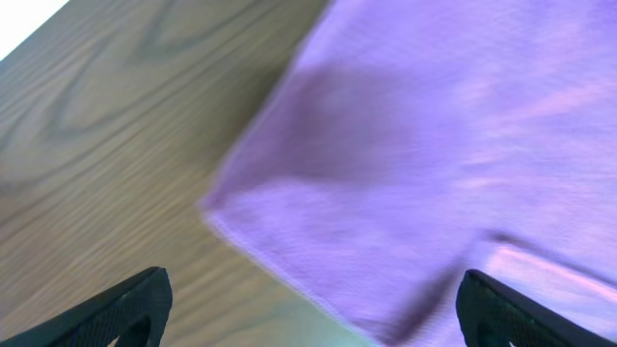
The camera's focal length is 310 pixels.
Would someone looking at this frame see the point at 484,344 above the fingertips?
No.
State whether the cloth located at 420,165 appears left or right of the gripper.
Right.
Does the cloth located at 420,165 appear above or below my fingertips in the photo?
In the photo, the cloth located at 420,165 is above the fingertips.
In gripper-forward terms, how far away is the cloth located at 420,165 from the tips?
It's 12.9 cm.
